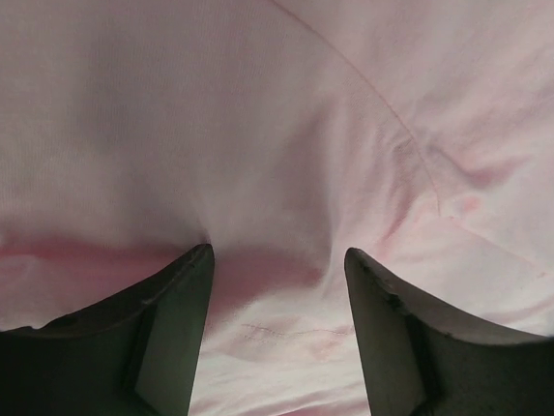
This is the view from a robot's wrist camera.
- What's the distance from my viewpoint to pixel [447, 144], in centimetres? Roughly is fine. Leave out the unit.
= 16
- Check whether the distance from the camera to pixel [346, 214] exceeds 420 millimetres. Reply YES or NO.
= NO.
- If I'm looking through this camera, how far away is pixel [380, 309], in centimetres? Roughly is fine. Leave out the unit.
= 9
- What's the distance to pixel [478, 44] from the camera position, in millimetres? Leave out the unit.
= 136
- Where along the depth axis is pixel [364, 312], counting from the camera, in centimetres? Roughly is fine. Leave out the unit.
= 11
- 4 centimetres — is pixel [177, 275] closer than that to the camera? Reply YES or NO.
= NO.
